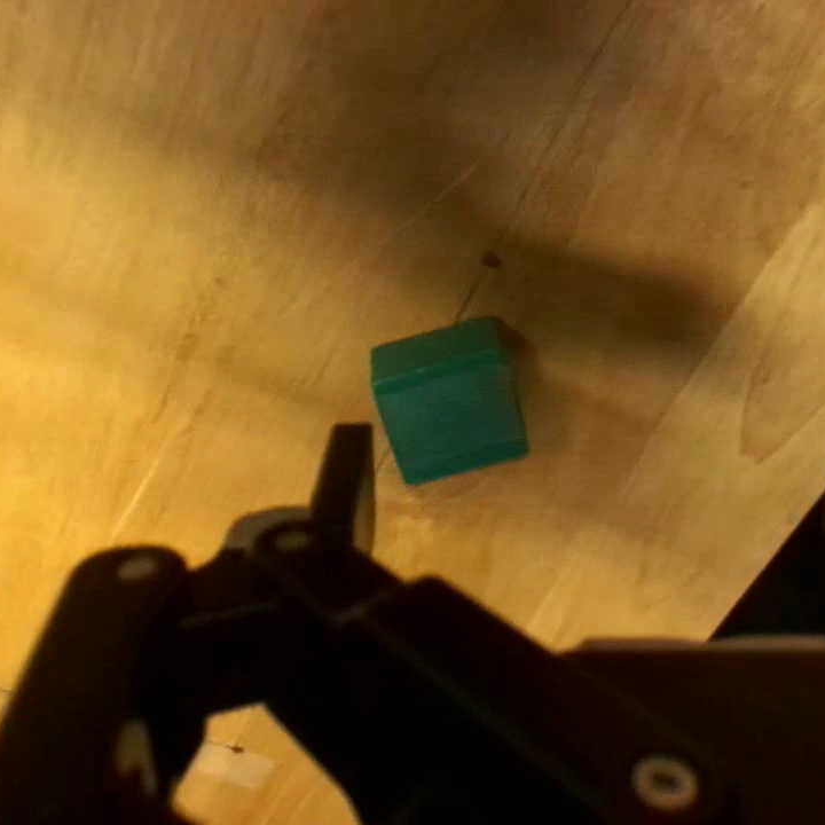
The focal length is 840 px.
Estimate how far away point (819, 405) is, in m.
0.30
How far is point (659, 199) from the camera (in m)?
0.27
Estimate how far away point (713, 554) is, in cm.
32.6
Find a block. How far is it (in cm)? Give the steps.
Pixel: (449, 402)
Edges: (437, 328), (475, 470)
Apparent size = sqrt((475 - 437)^2 + (470 - 328)^2) = 147 px
True size: about 4.7 cm
Depth = focal length * true size / apparent size = 840 * 4.7 / 147 = 26.9 cm
